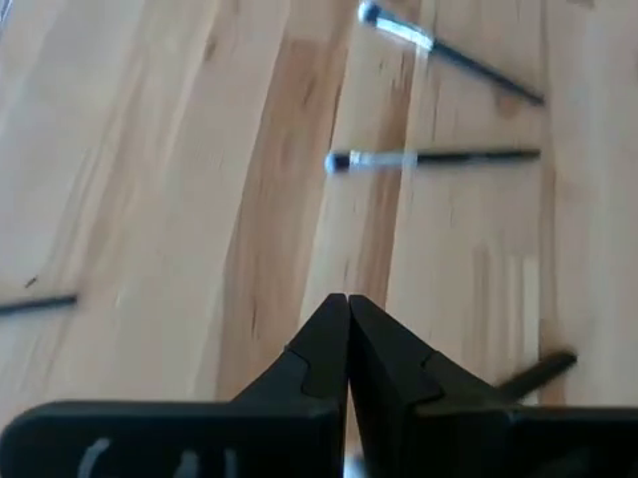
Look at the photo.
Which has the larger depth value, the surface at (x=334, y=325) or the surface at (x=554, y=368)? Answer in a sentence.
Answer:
Between the surface at (x=334, y=325) and the surface at (x=554, y=368), the greater distance from the camera belongs to the surface at (x=554, y=368).
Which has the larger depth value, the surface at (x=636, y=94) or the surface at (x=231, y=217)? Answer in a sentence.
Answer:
Between the surface at (x=636, y=94) and the surface at (x=231, y=217), the greater distance from the camera belongs to the surface at (x=636, y=94).
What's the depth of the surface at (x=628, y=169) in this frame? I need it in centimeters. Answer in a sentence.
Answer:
Along the camera's viewing axis, the surface at (x=628, y=169) is 28.0 centimeters out.
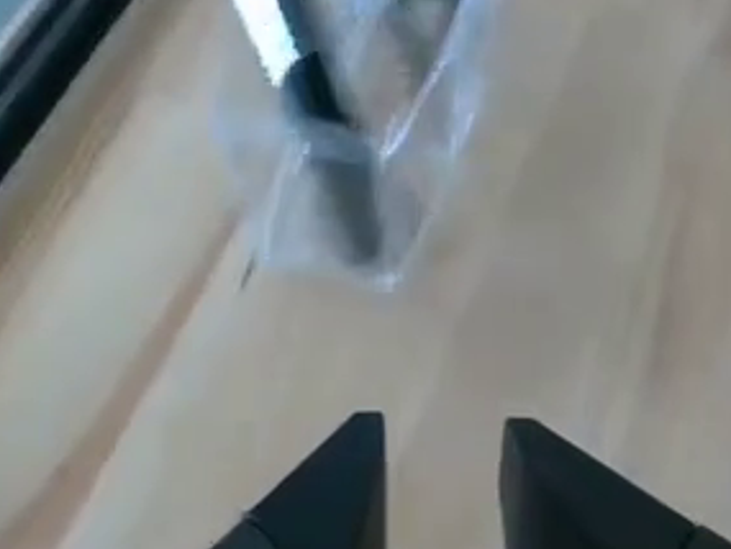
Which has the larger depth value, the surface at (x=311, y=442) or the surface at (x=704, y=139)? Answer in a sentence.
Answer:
Between the surface at (x=311, y=442) and the surface at (x=704, y=139), the greater distance from the camera belongs to the surface at (x=704, y=139).
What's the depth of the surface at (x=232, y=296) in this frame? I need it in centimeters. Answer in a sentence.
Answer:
Along the camera's viewing axis, the surface at (x=232, y=296) is 29.2 centimeters out.
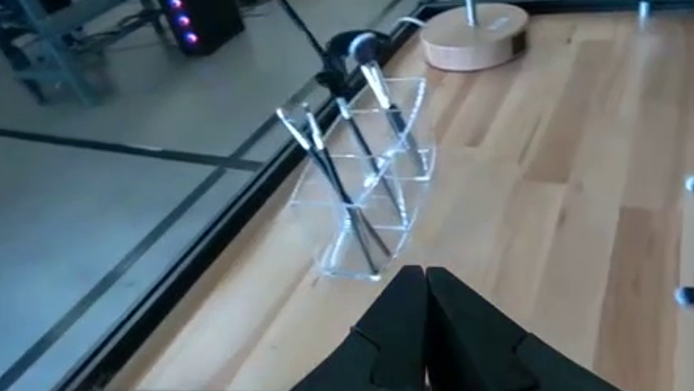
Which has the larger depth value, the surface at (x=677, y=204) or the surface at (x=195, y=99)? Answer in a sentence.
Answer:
Between the surface at (x=677, y=204) and the surface at (x=195, y=99), the greater distance from the camera belongs to the surface at (x=195, y=99).
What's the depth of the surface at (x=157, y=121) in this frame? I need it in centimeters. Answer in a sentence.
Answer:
Along the camera's viewing axis, the surface at (x=157, y=121) is 292.6 centimeters out.
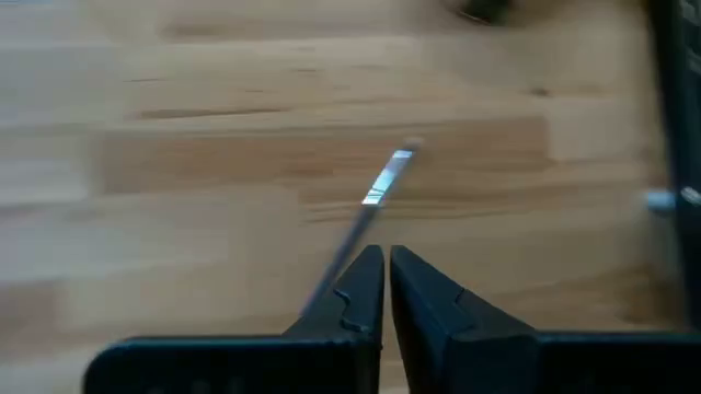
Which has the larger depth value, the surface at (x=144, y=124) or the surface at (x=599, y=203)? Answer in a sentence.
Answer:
Between the surface at (x=144, y=124) and the surface at (x=599, y=203), the greater distance from the camera belongs to the surface at (x=599, y=203).
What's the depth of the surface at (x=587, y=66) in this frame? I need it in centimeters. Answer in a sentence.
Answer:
Along the camera's viewing axis, the surface at (x=587, y=66) is 25.5 centimeters out.
